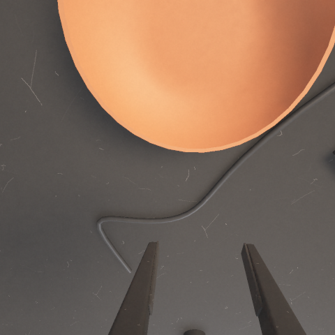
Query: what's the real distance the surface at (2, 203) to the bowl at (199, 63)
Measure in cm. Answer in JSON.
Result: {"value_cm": 25}
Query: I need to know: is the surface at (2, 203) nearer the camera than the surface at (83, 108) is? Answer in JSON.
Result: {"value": false}
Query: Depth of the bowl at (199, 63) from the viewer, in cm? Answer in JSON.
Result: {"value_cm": 15}
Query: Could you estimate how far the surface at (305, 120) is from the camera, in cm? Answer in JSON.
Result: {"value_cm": 17}
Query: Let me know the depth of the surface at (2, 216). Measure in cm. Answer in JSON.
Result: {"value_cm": 26}
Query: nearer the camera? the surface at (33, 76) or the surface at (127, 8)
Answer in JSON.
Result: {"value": "surface at (127, 8)"}
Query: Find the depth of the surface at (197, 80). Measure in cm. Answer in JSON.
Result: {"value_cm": 16}
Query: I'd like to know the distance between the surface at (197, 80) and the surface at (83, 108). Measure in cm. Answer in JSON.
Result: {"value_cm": 10}
